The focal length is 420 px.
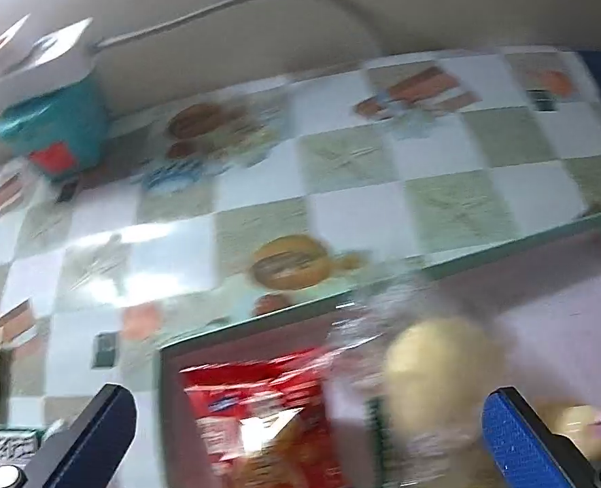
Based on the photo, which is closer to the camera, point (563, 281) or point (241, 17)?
point (563, 281)

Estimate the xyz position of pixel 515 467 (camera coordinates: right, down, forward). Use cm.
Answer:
(5.2, 5.3, 8.1)

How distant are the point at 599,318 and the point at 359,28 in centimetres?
30.6

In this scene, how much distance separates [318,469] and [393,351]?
67mm

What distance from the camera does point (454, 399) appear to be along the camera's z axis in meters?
0.149

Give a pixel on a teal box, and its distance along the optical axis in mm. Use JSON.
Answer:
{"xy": [60, 126], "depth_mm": 296}

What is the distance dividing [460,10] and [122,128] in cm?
34.4

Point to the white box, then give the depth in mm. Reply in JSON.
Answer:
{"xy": [542, 289], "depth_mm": 222}

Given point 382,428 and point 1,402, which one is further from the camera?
point 1,402

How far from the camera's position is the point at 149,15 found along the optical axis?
0.996ft

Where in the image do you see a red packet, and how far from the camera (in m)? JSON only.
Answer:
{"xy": [270, 432], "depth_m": 0.167}

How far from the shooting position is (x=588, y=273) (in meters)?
0.222

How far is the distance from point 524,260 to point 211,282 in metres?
0.196

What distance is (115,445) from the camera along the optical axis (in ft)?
0.294

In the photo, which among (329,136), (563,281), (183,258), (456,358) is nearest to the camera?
(456,358)

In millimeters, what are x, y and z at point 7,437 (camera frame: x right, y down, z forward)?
(-187, 120, 196)

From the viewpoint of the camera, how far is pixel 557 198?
25.7 cm

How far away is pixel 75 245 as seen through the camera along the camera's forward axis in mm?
303

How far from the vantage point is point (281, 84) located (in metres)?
0.360

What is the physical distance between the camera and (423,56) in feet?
1.129
